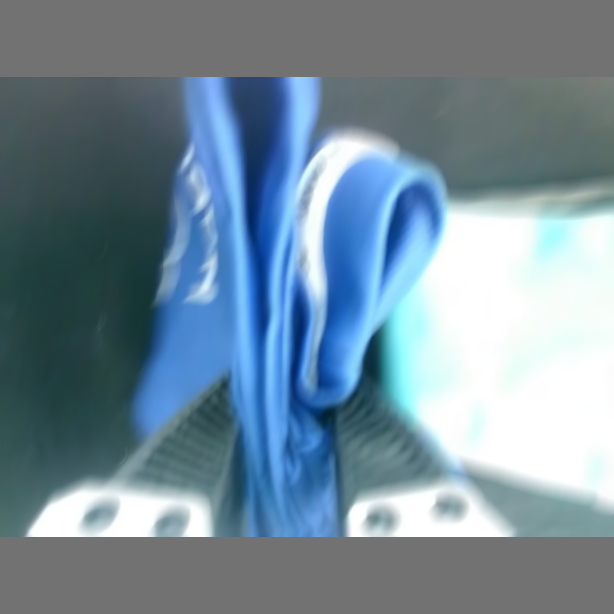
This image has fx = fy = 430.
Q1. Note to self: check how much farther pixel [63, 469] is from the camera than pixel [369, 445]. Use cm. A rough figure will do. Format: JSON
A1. {"estimate_cm": 14}

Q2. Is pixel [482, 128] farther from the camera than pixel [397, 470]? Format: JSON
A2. {"estimate": true}

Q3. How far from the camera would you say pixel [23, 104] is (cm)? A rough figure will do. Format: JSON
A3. {"estimate_cm": 25}

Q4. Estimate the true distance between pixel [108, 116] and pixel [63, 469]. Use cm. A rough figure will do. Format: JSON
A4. {"estimate_cm": 20}

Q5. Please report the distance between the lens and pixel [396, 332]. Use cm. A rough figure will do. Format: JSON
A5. {"estimate_cm": 22}

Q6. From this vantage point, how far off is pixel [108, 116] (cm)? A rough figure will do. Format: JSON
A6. {"estimate_cm": 25}

